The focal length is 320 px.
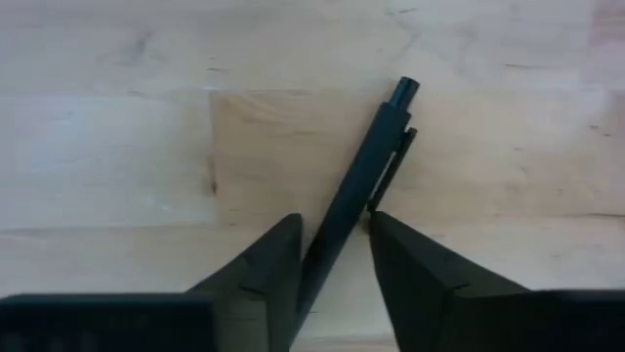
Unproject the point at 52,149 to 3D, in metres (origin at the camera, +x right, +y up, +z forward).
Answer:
(-0.077, 0.008, 0.093)

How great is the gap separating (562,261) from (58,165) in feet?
0.556

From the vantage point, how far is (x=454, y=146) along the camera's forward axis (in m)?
0.098

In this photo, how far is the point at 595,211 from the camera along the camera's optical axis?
109 millimetres

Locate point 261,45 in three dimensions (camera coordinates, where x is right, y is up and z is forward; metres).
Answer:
(-0.014, 0.037, 0.090)

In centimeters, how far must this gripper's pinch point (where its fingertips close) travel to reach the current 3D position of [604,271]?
9.8

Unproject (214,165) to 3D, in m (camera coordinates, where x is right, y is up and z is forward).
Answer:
(-0.028, 0.003, 0.094)

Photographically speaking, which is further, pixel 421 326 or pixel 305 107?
pixel 305 107

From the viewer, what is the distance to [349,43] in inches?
3.64

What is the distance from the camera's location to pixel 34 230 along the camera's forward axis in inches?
3.78

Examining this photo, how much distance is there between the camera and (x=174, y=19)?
0.090 m

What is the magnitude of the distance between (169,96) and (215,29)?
0.023 metres

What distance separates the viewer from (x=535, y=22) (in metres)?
0.093

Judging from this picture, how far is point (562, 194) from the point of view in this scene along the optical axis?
10.6cm

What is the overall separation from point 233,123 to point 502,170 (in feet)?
0.280

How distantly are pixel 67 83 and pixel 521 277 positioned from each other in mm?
160

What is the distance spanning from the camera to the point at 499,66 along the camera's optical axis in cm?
9.6

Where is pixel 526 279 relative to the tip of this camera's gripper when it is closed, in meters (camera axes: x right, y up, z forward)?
(0.067, -0.019, 0.003)

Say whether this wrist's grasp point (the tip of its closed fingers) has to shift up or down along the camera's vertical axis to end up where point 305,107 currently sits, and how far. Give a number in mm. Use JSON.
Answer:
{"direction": "up", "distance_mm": 39}

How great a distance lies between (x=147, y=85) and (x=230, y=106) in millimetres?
25

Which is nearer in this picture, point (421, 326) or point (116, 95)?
point (421, 326)

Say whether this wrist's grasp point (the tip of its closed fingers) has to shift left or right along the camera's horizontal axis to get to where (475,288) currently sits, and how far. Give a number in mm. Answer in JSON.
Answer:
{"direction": "right", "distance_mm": 20}

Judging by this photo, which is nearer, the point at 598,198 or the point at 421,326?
the point at 421,326

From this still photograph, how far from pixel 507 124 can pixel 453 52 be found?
29 millimetres

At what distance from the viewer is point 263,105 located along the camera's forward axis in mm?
93
